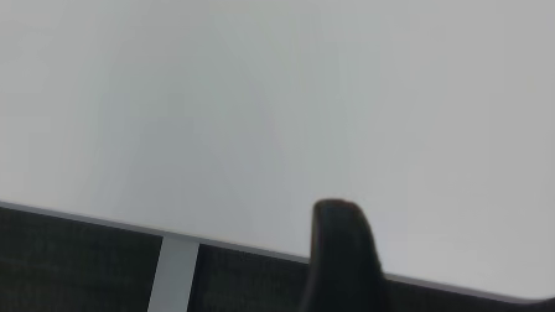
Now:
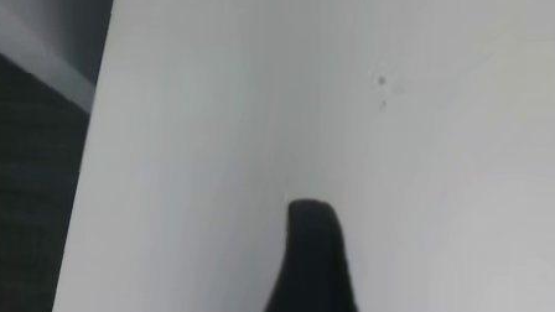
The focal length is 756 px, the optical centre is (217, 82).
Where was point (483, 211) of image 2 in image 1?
[376, 53]
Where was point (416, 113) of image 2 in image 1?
out of view
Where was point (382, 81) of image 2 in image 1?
out of view
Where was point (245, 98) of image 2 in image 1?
out of view
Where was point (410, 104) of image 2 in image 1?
out of view
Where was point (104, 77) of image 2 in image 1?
out of view
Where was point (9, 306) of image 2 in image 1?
out of view
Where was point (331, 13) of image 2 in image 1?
out of view
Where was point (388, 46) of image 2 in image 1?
out of view
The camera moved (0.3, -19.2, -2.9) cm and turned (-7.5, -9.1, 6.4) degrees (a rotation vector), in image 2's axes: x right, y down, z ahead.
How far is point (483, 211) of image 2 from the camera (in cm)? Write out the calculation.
Match in image 1: (376, 53)
Lens distortion: small
With the camera's turn undone = (376, 53) rotated by (7.5, 9.1, -6.4) degrees = (500, -77)
Disparity in y = -77 - 211 = -288 px
Pixels from centre = -77 - 82 = -159 px
Depth = (focal length * move down - pixels from centre * move ahead) / disparity = (756 * (-19.2) - (-159) * (-2.9)) / (-288) = (-14515.2 - 461.1) / (-288) = -14976.3 / (-288) = 52.0 cm
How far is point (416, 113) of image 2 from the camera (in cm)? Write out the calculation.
Match in image 1: out of view, so can't triangulate
Estimated depth ≈ 55.1 cm
